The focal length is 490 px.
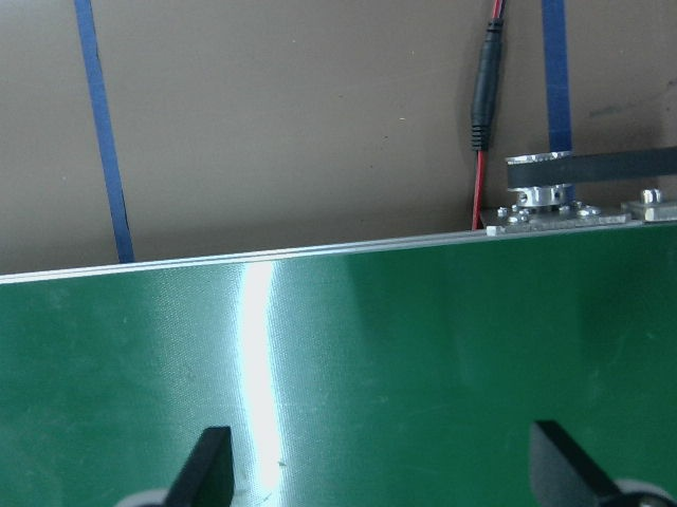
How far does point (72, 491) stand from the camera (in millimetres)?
241

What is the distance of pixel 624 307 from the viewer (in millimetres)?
177

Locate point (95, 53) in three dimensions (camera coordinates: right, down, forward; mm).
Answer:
(-140, -111, 274)

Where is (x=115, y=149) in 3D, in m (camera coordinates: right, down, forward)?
(-0.132, -0.058, 0.281)

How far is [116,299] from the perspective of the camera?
0.219m

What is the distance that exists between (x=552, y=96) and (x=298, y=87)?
12.5cm

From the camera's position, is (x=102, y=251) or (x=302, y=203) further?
(x=102, y=251)

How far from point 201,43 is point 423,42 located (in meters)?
0.117

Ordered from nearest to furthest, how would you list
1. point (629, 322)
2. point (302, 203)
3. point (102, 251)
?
point (629, 322)
point (302, 203)
point (102, 251)

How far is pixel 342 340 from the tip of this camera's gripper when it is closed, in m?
0.049

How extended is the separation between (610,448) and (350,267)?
0.121 metres

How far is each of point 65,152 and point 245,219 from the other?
0.389 ft

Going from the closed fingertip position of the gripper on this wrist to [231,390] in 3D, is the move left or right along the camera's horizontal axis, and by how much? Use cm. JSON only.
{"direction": "left", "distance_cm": 6.1}

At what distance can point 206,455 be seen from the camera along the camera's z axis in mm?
125

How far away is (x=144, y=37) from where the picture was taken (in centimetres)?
26.6

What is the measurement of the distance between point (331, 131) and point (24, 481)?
0.780ft

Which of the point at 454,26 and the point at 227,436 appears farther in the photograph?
the point at 454,26

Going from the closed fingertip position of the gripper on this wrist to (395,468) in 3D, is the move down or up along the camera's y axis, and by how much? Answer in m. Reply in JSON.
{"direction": "down", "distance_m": 0.032}

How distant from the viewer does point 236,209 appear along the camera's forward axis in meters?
0.271

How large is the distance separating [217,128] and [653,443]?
9.71 inches

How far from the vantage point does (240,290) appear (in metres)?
0.206

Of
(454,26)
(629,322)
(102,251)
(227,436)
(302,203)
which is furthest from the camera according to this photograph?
(102,251)

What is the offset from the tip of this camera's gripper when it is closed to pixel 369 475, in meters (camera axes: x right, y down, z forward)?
(0.000, 0.036, 0.048)

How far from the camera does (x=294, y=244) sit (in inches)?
10.54

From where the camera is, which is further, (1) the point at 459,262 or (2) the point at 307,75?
(2) the point at 307,75

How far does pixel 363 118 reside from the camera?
0.819 ft

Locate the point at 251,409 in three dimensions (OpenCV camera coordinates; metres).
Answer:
(-0.041, 0.070, 0.215)
